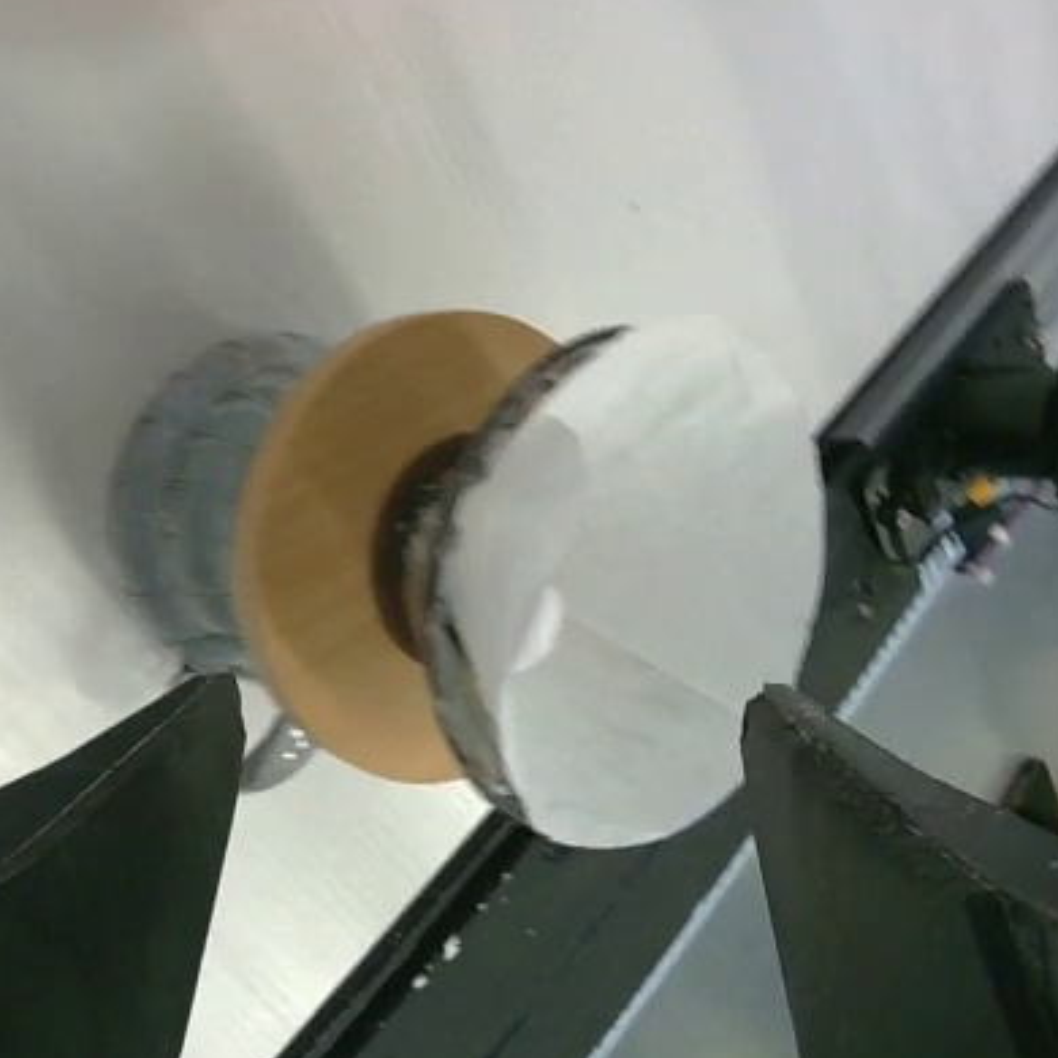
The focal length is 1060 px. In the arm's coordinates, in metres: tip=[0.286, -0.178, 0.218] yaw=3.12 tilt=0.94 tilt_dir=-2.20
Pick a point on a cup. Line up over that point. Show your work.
Cup: at (183, 495)
Going straight down, the gripper lands at: (64, 566)
Gap right in the image: about 0.021 m
Gap up in the image: about 0.021 m
Image right, in the arm's axes = (cos(yaw), sin(yaw)) = (cos(3.12), sin(3.12)) = (-1.000, 0.022)
Image up, in the arm's axes = (-sin(yaw), cos(yaw)) = (-0.022, -1.000)
Move = gap right * image right + gap up * image up = 0.021 * (-1.000, 0.022) + 0.021 * (-0.022, -1.000) = (-0.021, -0.021) m
Target = tip + move = (0.286, -0.178) + (-0.021, -0.021) = (0.265, -0.199) m
Length of the move = sqrt((-0.021)^2 + (-0.021)^2) = 0.030 m
Lined up already (within 0.02 m)? 0.030 >= 0.02, so no
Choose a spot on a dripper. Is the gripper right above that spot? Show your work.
Dripper: at (345, 535)
Going straight down, the gripper lands at: (64, 566)
Gap right in the image: about 0.034 m
Gap up in the image: about 0.015 m
Image right, in the arm's axes = (cos(yaw), sin(yaw)) = (cos(3.12), sin(3.12)) = (-1.000, 0.022)
Image up, in the arm's axes = (-sin(yaw), cos(yaw)) = (-0.022, -1.000)
Move = gap right * image right + gap up * image up = 0.034 * (-1.000, 0.022) + 0.015 * (-0.022, -1.000) = (-0.034, -0.014) m
Target = tip + move = (0.286, -0.178) + (-0.034, -0.014) = (0.252, -0.192) m
Length of the move = sqrt((-0.034)^2 + (-0.014)^2) = 0.037 m
Lined up (within 0.02 m)? 0.037 >= 0.02, so no
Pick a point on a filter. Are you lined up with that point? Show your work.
Filter: at (644, 562)
Going straight down, the gripper lands at: (64, 566)
Gap right in the image: about 0.062 m
Gap up in the image: about 0.012 m
Image right, in the arm's axes = (cos(yaw), sin(yaw)) = (cos(3.12), sin(3.12)) = (-1.000, 0.022)
Image up, in the arm's axes = (-sin(yaw), cos(yaw)) = (-0.022, -1.000)
Move = gap right * image right + gap up * image up = 0.062 * (-1.000, 0.022) + 0.012 * (-0.022, -1.000) = (-0.062, -0.011) m
Target = tip + move = (0.286, -0.178) + (-0.062, -0.011) = (0.224, -0.189) m
Length of the move = sqrt((-0.062)^2 + (-0.011)^2) = 0.063 m
Lined up (within 0.02 m)? 0.063 >= 0.02, so no
